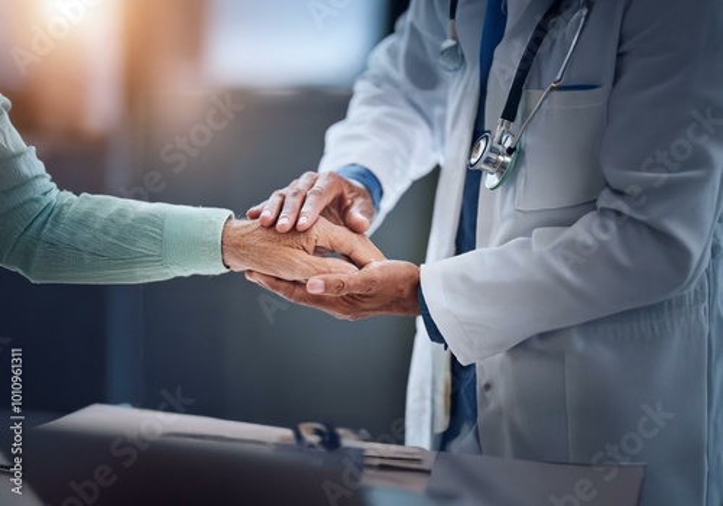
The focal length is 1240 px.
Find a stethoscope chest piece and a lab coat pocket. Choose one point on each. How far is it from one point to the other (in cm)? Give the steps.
Stethoscope chest piece: at (492, 159), depth ≈ 124.7 cm
Lab coat pocket: at (561, 149), depth ≈ 125.6 cm
Difference across the image ≈ 7.2 cm
Depth difference = 125.6 − 124.7 = 0.9 cm
Straight-line distance = √(difference across the image² + depth difference²) = √(7.2² + 0.9²) = 7.3 cm
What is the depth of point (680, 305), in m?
1.259
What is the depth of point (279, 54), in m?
1.458
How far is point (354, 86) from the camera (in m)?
1.625
